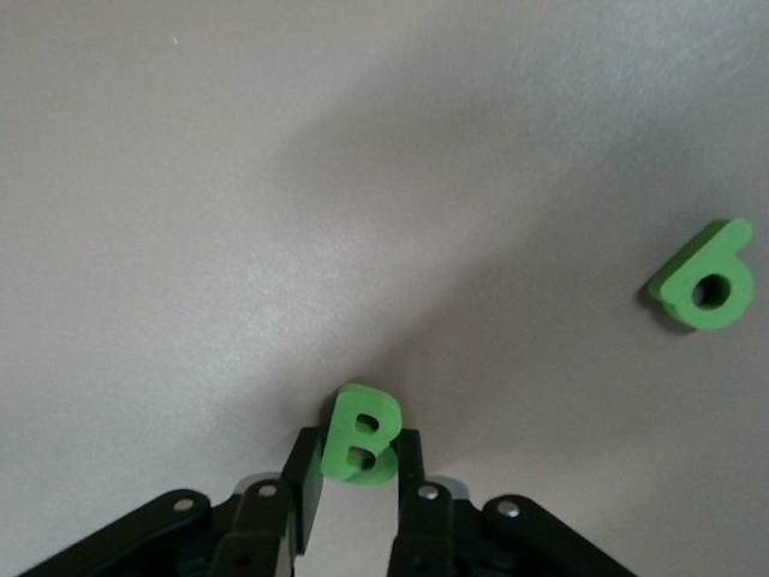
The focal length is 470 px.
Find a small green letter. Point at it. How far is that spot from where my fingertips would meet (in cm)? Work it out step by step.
Where the fingertips would meet: pixel (359, 469), depth ≈ 16.4 cm
Small green letter: pixel (703, 287), depth ≈ 14.8 cm
Ahead = object depth - fingertip depth = 14.8 - 16.4 = -1.6 cm
Right of the fingertips ≈ 11.1 cm
Down from the fingertips ≈ -6.4 cm
Straight-line distance = sqrt(ahead^2 + right^2 + down^2) = sqrt((-1.6)^2 + 11.1^2 + (-6.4)^2) = 12.9 cm
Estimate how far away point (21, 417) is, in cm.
16.3
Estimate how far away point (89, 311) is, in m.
0.157
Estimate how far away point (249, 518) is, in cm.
10.3
